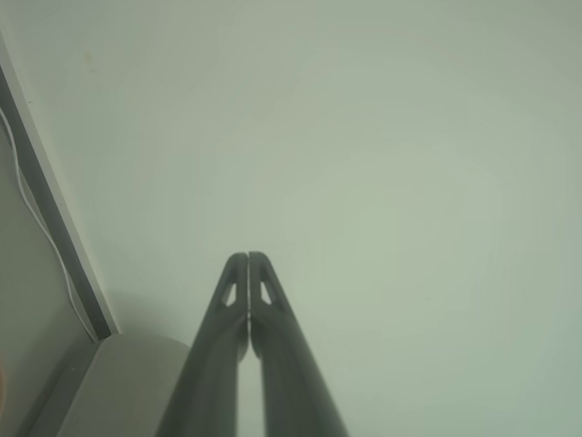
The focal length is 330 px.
In camera coordinates, the point at (345,172) has a depth of 67 centimeters.
Of the two, the point at (564,205) and the point at (486,45), the farther is the point at (564,205).
Measured from the camera, the point at (500,66) is 60 centimeters away.
